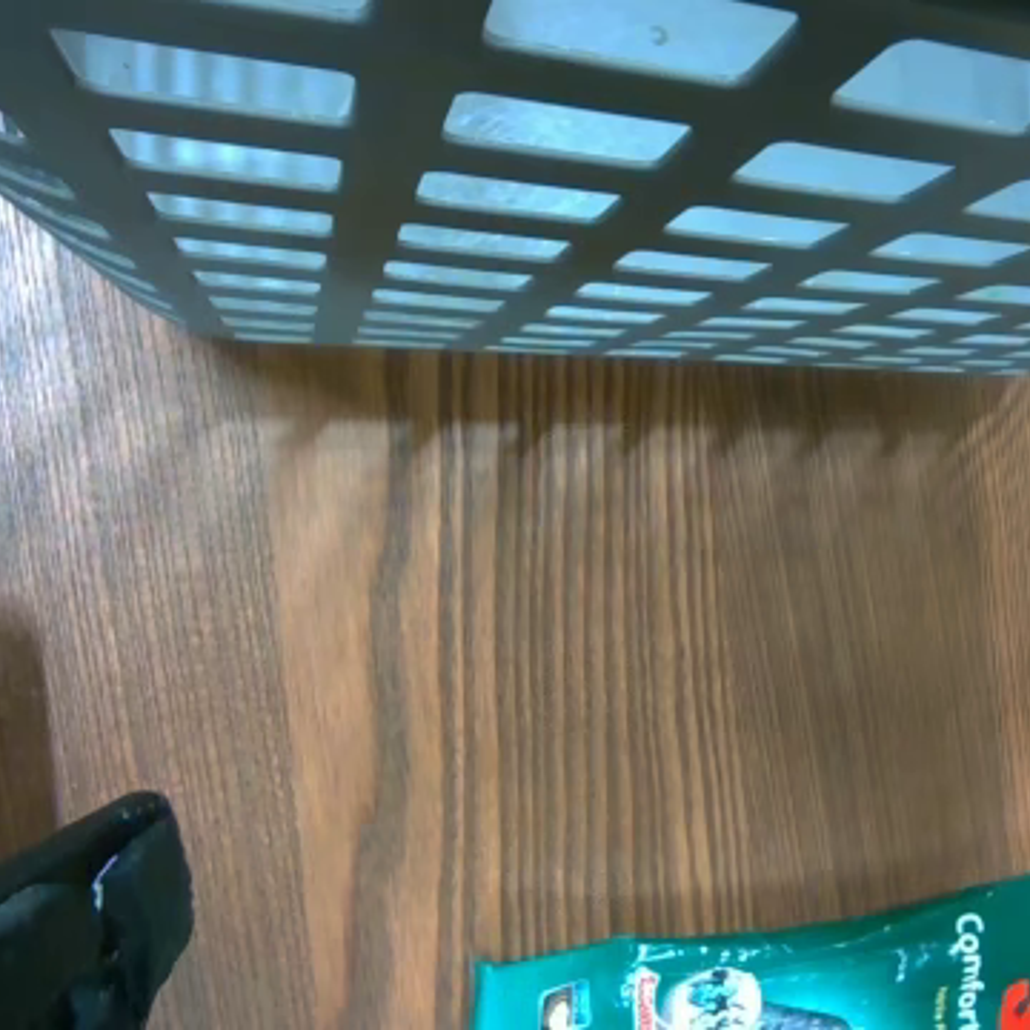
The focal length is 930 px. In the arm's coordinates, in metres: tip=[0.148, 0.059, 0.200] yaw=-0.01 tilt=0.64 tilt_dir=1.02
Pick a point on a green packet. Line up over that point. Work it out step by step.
Green packet: at (957, 962)
Where the gripper would land: (387, 673)
Offset right in the picture: about 0.207 m
Offset up in the picture: about -0.110 m
Picture right, in the arm's axes = (cos(yaw), sin(yaw)) = (cos(-0.01), sin(-0.01)) = (1.000, -0.010)
Picture up, in the arm's axes = (-sin(yaw), cos(yaw)) = (0.010, 1.000)
Move = offset right * picture right + offset up * picture up = 0.207 * (1.000, -0.010) + (-0.110) * (0.010, 1.000) = (0.206, -0.112) m
Goal = tip + move = (0.148, 0.059) + (0.206, -0.112) = (0.354, -0.053) m
Distance to move = sqrt(0.206^2 + (-0.112)^2) = 0.234 m
Lined up to begin with (within 0.02 m)? 0.234 >= 0.02, so no
